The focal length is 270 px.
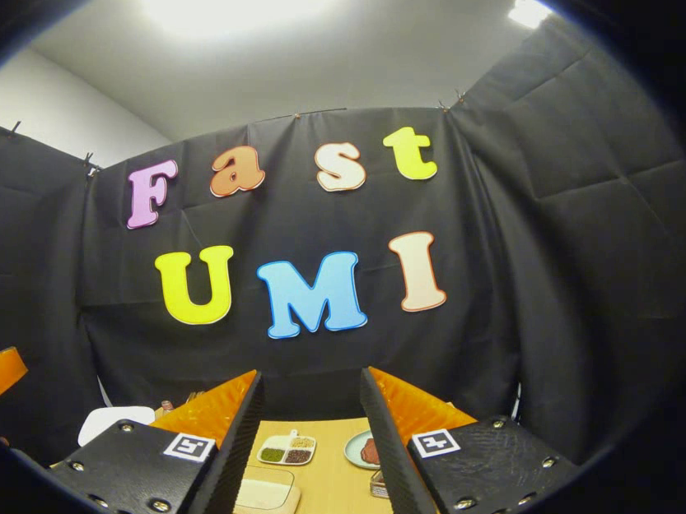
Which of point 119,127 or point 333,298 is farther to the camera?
point 119,127

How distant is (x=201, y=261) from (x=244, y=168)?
456mm

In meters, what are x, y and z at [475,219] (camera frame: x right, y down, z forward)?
(0.530, -0.169, 0.961)

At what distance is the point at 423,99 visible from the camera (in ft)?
8.198

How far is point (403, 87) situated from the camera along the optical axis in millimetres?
2268

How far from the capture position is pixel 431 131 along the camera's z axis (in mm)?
1084

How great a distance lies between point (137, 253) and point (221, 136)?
0.692 m

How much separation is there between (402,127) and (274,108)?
2.072 m

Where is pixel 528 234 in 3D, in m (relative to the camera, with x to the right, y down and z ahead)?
(0.639, -0.088, 0.752)

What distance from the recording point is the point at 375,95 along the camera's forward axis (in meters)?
2.423

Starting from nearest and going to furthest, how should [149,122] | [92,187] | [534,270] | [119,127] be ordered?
[534,270], [92,187], [119,127], [149,122]

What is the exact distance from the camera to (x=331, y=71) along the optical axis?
2.004 metres

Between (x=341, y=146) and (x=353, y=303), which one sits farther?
(x=341, y=146)

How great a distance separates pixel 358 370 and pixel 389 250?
1.661 feet

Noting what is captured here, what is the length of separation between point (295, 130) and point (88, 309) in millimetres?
1309

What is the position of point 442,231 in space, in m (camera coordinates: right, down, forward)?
(0.387, -0.111, 0.981)

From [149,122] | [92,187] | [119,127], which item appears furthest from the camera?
[149,122]

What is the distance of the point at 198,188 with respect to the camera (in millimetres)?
943

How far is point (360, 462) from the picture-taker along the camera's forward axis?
501 mm

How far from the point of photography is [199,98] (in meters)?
1.974

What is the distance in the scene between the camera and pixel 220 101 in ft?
6.976

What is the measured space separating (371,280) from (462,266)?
1.176 feet

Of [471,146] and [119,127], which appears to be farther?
[119,127]
